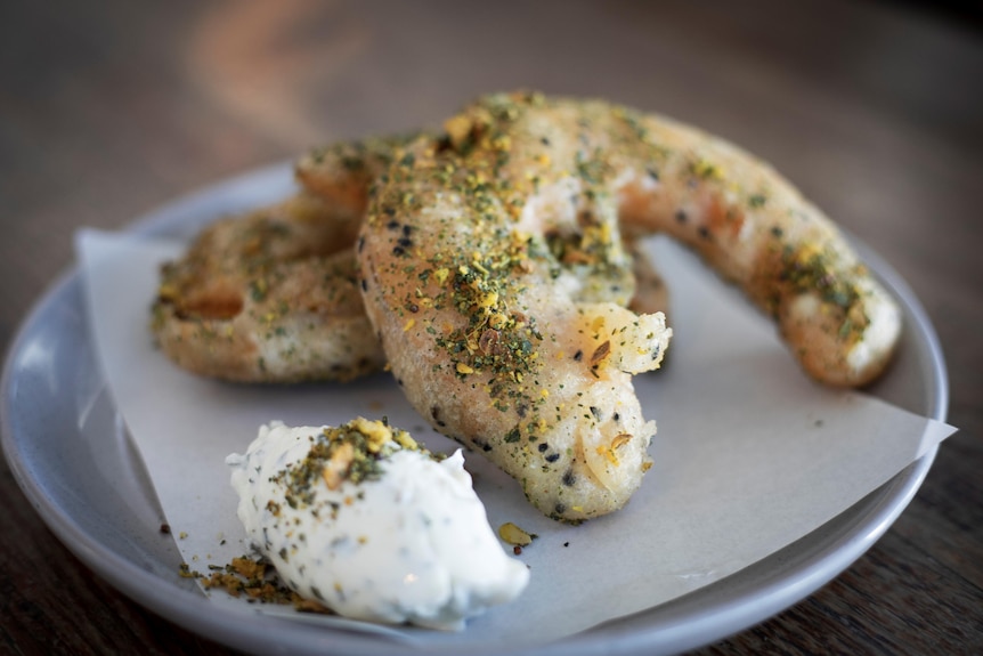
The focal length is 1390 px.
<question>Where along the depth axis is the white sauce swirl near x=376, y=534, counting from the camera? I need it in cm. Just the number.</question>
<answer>24.9</answer>
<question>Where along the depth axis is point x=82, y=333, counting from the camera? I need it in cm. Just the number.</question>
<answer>33.9</answer>
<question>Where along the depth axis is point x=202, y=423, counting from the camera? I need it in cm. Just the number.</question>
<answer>31.5</answer>
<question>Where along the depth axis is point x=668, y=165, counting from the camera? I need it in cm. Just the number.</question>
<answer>33.4</answer>
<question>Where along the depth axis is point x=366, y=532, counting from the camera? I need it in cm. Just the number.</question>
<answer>25.0</answer>
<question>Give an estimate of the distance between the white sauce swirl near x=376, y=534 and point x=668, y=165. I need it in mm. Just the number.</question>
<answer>131</answer>
